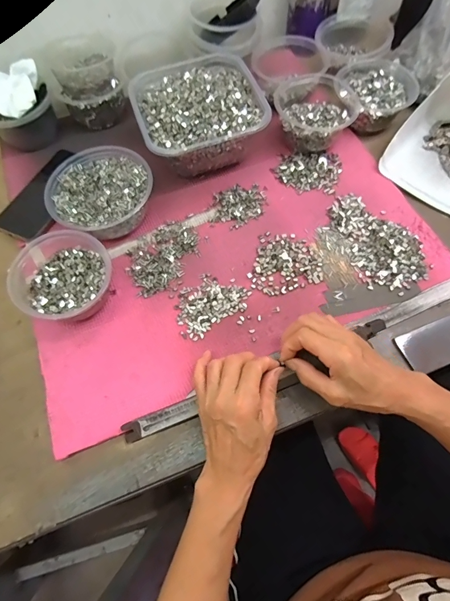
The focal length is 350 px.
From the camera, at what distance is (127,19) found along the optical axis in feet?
1.783

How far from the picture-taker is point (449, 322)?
41.1 centimetres

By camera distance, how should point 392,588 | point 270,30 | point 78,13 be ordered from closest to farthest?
1. point 392,588
2. point 78,13
3. point 270,30

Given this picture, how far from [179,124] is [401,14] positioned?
45.2cm

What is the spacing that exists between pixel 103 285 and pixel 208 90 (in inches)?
11.75

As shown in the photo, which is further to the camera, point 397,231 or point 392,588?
point 397,231

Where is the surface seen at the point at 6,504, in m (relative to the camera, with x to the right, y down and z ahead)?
(-0.227, 0.212, 0.361)

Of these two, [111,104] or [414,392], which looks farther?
[111,104]

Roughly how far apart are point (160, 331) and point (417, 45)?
0.590 m

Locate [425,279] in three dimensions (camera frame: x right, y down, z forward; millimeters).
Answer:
(248, -26, 429)

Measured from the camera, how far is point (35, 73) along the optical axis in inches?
19.69

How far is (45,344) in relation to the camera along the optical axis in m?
0.419

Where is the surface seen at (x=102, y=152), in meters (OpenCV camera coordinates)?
(-0.168, -0.203, 0.475)

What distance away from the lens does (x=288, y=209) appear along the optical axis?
0.485m

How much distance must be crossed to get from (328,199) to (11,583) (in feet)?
3.228

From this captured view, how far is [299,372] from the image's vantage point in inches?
14.22

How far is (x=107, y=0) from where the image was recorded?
0.518 meters

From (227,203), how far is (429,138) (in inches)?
12.73

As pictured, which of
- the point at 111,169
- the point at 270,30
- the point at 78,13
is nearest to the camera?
the point at 111,169

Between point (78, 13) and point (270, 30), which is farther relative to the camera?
point (270, 30)

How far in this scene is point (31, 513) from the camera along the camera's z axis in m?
0.357

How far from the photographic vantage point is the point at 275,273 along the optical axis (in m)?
0.442

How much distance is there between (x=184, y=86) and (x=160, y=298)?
11.59 inches
